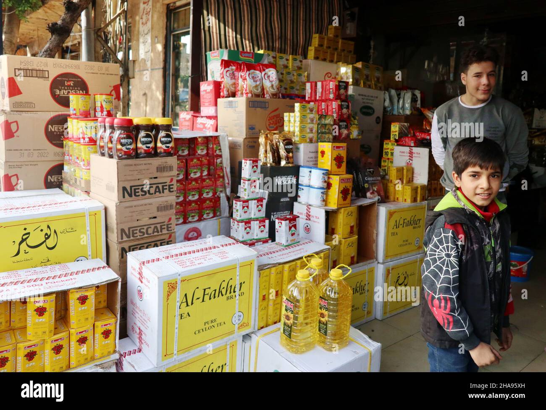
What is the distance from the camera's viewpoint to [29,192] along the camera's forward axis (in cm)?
320

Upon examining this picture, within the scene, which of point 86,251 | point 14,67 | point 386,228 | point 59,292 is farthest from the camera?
point 386,228

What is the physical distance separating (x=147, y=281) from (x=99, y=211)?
0.65 m

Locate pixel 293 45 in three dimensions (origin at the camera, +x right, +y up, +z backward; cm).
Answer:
(29, 225, -607)

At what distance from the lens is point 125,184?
263 cm

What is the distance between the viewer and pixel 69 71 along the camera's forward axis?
345 cm

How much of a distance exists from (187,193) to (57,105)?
1244 millimetres

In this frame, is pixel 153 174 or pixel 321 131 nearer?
pixel 153 174

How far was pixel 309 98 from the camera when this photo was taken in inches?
175

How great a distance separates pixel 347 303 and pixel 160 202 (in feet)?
4.43

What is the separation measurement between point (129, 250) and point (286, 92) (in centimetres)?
272

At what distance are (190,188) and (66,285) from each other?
1387mm

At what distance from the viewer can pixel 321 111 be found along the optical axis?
14.1 feet

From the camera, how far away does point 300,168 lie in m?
3.67

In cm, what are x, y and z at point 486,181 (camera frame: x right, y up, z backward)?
(88, 10, -178)

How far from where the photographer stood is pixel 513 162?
3146mm

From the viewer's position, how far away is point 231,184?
3.95 m

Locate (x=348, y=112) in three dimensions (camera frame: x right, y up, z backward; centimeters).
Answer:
(75, 92, -429)

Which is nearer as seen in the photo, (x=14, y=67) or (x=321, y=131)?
(x=14, y=67)

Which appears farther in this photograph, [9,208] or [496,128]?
[496,128]

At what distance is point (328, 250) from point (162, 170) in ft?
4.38

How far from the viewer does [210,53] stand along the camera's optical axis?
468cm

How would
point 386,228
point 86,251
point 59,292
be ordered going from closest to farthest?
point 59,292 < point 86,251 < point 386,228
